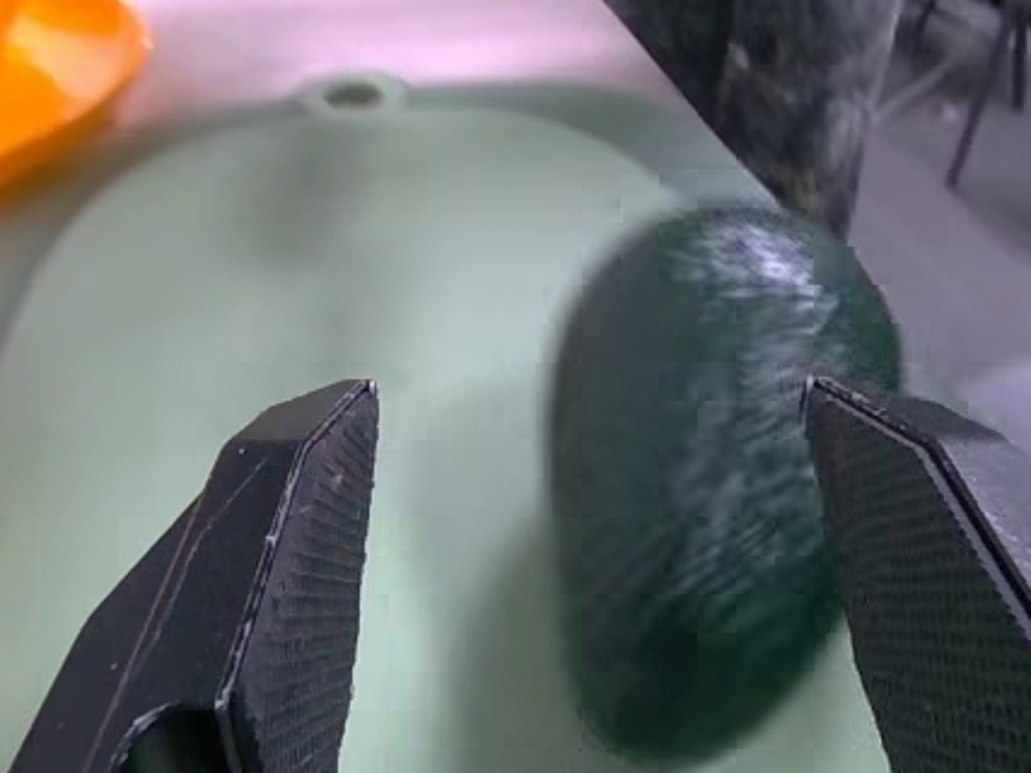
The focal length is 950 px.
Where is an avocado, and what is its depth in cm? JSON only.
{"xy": [713, 469], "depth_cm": 12.8}
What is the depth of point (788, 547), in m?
0.124
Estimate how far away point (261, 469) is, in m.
0.078
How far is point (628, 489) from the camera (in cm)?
12.9
